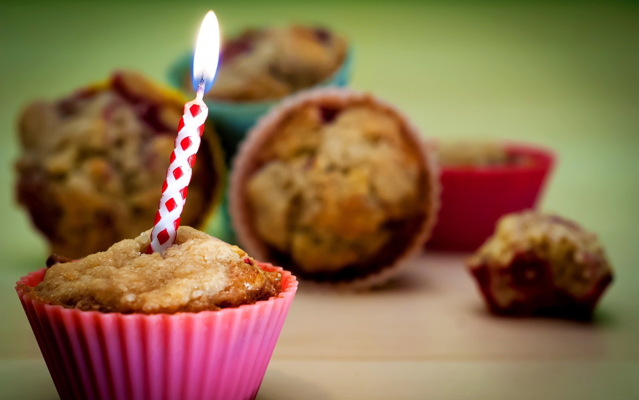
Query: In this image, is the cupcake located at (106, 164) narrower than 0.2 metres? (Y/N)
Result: Y.
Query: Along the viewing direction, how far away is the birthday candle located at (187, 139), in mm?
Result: The depth is 224 millimetres.
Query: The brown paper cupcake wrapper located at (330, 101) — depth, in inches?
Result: About 13.3 inches.
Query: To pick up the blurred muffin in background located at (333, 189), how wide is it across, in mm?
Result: About 68 millimetres, judging by the image.
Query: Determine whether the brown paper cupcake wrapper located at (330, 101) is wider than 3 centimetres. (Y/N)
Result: Y.
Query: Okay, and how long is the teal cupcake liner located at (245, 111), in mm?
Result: Approximately 65 millimetres.
